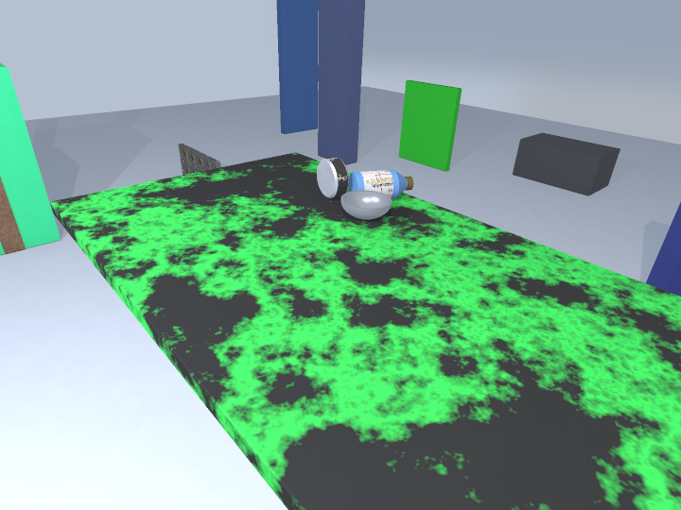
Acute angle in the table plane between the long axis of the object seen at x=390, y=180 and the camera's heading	73 deg
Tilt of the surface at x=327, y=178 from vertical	0 deg
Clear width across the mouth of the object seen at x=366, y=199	91 millimetres
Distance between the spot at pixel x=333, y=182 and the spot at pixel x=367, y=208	130 millimetres
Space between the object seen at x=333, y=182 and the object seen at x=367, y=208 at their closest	31 millimetres
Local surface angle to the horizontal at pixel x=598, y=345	0 deg
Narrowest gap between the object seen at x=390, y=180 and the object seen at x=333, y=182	8 millimetres
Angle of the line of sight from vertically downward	61 deg
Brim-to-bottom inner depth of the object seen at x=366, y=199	33 millimetres
